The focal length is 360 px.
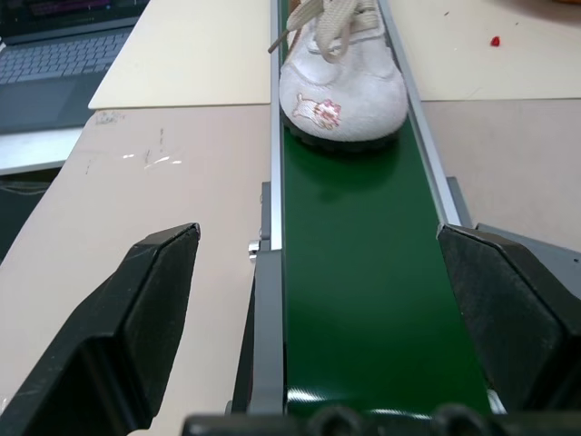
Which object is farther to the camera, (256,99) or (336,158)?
(256,99)

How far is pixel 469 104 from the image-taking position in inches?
12.04

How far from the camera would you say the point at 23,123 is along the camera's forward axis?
20.42 inches

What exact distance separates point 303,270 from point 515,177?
19.1 centimetres

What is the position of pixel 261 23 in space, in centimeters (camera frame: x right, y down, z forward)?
(-3.2, -22.5, 40.9)

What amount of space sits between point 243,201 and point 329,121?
0.363ft

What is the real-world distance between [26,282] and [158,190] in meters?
0.119

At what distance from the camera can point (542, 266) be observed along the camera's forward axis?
0.071 meters

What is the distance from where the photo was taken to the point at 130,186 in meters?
0.306

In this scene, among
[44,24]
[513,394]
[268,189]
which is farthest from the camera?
[44,24]

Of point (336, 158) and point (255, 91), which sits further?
point (255, 91)

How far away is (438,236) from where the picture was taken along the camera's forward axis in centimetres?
10.1

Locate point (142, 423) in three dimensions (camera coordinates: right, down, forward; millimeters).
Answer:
(-29, 40, 69)

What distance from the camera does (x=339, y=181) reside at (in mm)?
196

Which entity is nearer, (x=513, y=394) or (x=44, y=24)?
(x=513, y=394)

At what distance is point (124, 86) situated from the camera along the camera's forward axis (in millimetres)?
386

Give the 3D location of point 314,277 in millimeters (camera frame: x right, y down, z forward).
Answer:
(11, 27, 167)

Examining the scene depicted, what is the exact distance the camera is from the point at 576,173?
0.255 metres

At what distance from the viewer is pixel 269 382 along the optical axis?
0.142m

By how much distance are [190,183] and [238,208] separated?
0.052m

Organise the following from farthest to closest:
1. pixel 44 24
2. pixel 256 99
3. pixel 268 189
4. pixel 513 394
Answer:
1. pixel 44 24
2. pixel 256 99
3. pixel 268 189
4. pixel 513 394

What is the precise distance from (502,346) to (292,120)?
0.165 m

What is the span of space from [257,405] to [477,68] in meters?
0.340
